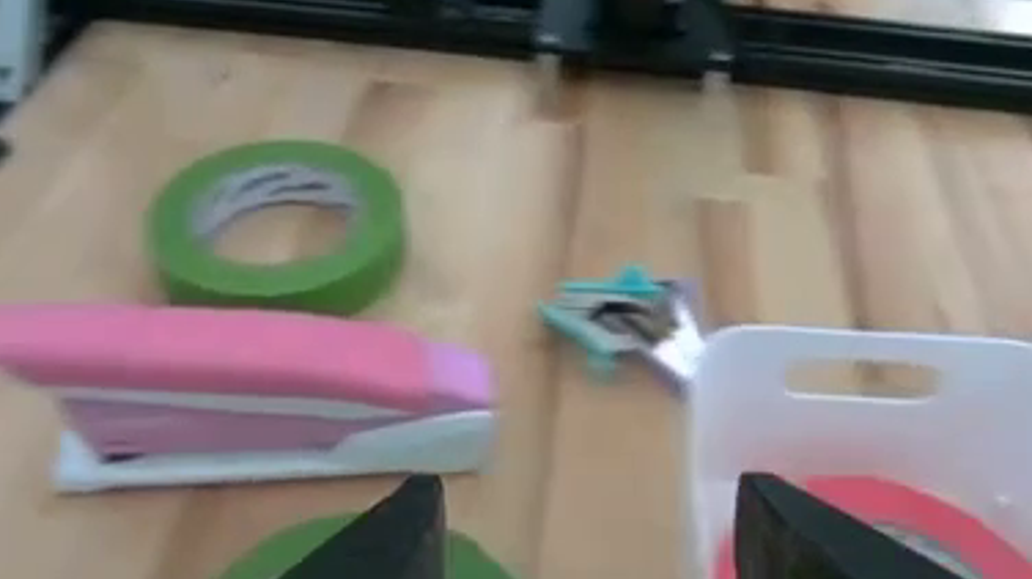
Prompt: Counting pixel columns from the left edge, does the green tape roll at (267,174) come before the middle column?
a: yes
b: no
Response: a: yes

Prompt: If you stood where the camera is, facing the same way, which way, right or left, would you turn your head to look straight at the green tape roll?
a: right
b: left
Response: b: left

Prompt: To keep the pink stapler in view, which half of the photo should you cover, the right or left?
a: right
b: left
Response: a: right

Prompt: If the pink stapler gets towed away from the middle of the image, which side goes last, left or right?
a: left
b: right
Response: b: right

